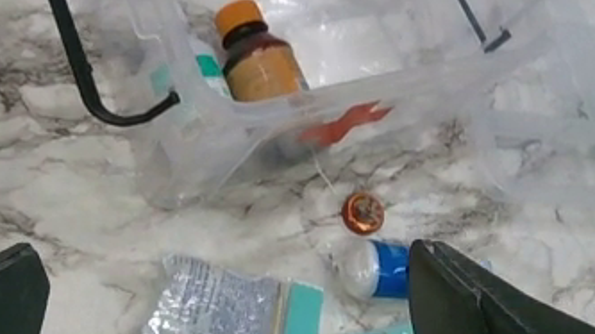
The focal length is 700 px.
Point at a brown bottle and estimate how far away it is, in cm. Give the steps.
Location: (261, 70)
Edge pixels: (226, 61), (281, 40)
Apparent size = sqrt((281 - 226)^2 + (61 - 40)^2) = 59 px
Actual size: about 3.4 cm
Depth = focal length * actual size / apparent size = 700 * 3.4 / 59 = 40.3 cm
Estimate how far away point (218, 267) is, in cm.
36.9
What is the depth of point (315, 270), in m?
0.405
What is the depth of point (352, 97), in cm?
31.4
